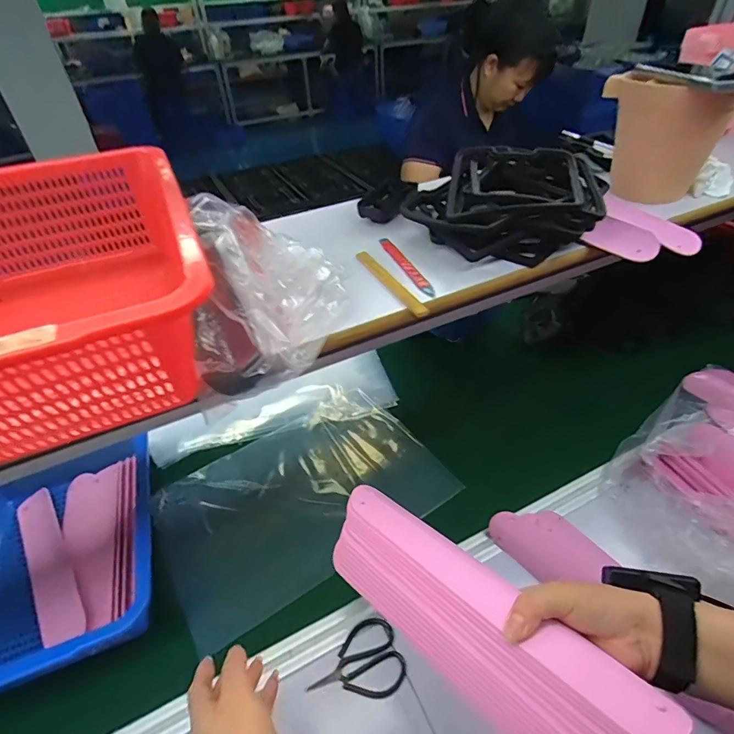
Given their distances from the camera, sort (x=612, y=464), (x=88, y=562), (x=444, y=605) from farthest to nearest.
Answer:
(x=612, y=464)
(x=88, y=562)
(x=444, y=605)

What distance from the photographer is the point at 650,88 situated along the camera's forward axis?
21.31 inches

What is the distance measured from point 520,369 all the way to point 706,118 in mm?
574

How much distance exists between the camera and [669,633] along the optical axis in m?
0.321

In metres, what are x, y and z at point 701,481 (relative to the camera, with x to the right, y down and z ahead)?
(0.488, 0.166, 0.640)

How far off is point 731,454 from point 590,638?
0.505m

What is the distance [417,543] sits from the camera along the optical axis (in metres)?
0.403

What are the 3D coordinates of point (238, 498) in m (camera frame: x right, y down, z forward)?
(-0.213, 0.217, 0.724)

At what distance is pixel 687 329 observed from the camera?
98.1 cm

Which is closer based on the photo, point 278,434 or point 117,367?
point 117,367

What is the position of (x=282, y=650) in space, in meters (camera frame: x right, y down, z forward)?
(-0.107, 0.358, 0.555)

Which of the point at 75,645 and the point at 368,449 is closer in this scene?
the point at 75,645

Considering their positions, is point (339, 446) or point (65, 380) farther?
point (339, 446)

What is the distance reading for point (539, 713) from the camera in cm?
30.4

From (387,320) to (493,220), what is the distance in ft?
0.560

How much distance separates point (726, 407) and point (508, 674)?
650 mm

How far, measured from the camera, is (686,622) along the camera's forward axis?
0.324m

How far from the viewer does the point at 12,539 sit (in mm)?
692

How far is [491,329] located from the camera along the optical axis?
3.179ft

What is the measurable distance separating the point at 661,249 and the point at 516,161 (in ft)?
0.669

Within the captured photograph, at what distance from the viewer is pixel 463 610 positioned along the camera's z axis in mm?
352

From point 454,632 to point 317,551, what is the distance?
13.15 inches

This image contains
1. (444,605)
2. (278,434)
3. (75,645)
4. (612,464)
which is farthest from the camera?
(278,434)
